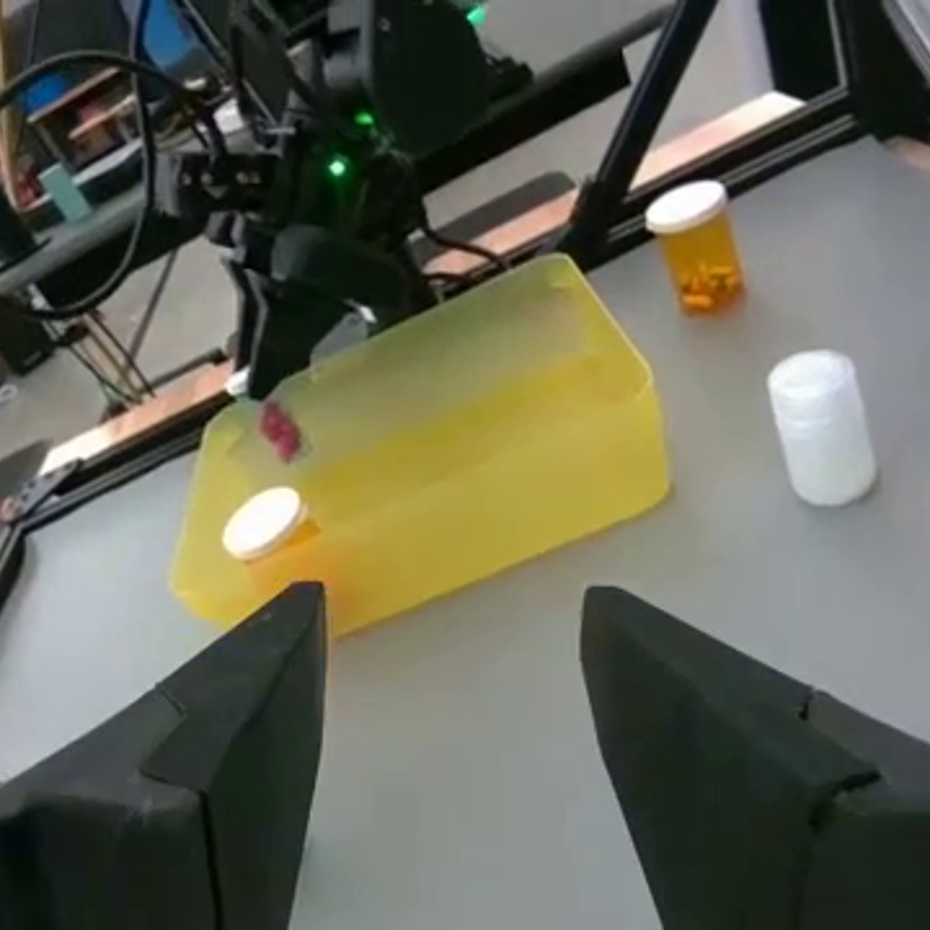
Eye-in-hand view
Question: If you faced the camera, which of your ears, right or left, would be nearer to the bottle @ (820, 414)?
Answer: Left.

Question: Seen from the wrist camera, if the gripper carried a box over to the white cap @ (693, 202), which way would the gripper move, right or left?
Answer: Right.

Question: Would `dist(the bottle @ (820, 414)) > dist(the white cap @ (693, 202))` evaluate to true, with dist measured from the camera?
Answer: No.

